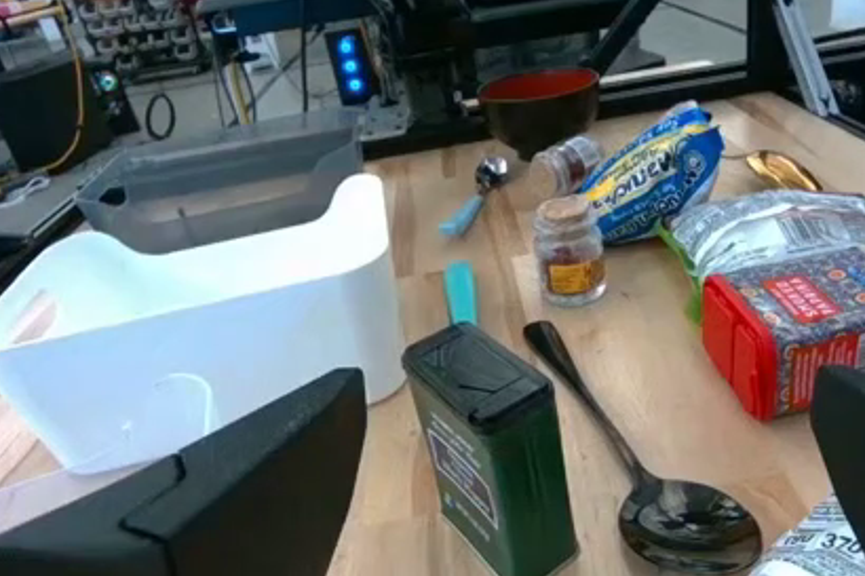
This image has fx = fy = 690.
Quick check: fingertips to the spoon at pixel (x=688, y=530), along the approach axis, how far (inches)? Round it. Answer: 4 in
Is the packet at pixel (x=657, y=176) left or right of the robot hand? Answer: right
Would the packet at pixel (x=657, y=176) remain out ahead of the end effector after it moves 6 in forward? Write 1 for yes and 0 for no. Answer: 1
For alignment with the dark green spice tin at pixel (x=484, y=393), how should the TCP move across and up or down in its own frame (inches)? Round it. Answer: 1 in to the left; 2 in down
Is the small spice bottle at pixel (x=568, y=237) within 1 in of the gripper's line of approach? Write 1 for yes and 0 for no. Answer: 0
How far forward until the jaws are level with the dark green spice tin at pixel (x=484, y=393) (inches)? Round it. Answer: 4 in
